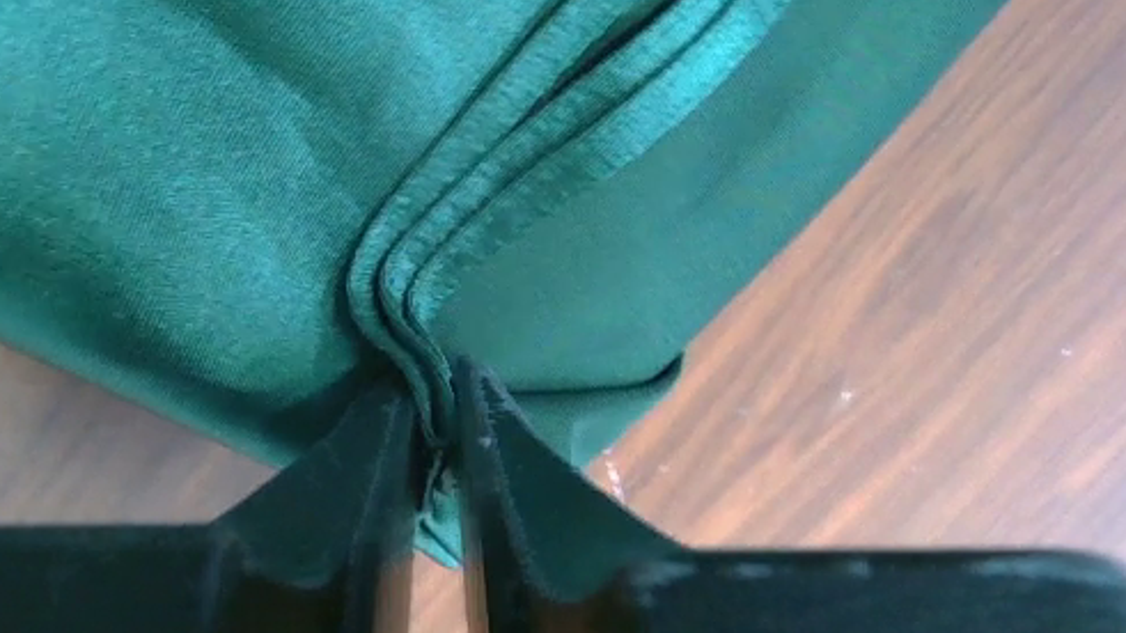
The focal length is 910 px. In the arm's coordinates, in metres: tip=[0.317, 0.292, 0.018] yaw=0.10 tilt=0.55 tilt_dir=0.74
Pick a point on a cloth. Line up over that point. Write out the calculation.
Cloth: pixel (264, 60)
Where the gripper would land: (434, 377)
Offset right in the image ~ -0.021 m
Offset up in the image ~ 0.054 m
Image right, in the arm's axes = (cos(yaw), sin(yaw)) = (cos(0.10), sin(0.10)) = (0.995, 0.100)
Image up, in the arm's axes = (-sin(yaw), cos(yaw)) = (-0.100, 0.995)
Move = offset right * image right + offset up * image up = -0.021 * (0.995, 0.100) + 0.054 * (-0.100, 0.995) = (-0.026, 0.052) m
New position = tip + move = (0.317, 0.292) + (-0.026, 0.052) = (0.291, 0.344) m
Length of the move = sqrt((-0.026)**2 + 0.052**2) = 0.058 m
Lined up to begin with (within 0.02 m)? 0.058 >= 0.02, so no
